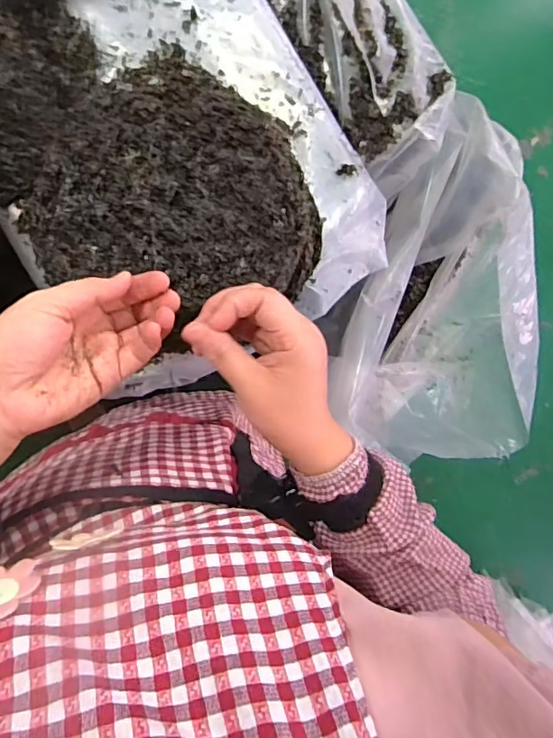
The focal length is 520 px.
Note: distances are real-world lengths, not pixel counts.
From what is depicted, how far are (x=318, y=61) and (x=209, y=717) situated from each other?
669mm

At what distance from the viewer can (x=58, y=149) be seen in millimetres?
411

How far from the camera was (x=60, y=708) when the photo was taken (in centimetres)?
22.0

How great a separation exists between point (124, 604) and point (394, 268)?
0.730 metres

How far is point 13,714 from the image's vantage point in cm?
21.7

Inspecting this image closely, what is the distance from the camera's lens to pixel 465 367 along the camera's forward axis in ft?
3.531

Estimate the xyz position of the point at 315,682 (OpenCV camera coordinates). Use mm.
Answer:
(18, 144, 238)

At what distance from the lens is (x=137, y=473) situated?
444 millimetres

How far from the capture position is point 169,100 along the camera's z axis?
406 millimetres

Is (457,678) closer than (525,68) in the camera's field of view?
Yes

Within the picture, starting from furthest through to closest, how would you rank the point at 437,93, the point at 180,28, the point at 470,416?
the point at 470,416 → the point at 437,93 → the point at 180,28

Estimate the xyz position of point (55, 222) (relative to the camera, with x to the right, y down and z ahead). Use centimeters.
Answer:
(-17.6, -11.7, 41.5)

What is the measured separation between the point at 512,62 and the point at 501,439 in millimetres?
1123

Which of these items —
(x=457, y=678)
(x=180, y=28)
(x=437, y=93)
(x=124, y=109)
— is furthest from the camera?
(x=437, y=93)

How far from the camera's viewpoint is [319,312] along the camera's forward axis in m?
0.603

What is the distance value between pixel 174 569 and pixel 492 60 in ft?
5.518

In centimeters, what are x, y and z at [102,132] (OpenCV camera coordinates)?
(-13.7, -18.6, 41.0)

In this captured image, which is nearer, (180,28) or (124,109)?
(124,109)

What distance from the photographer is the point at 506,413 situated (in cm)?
102.6

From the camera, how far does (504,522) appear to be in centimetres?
146.2

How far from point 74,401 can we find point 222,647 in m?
0.176

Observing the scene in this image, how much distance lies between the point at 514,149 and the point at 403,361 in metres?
0.480

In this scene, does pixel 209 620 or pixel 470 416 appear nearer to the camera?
pixel 209 620
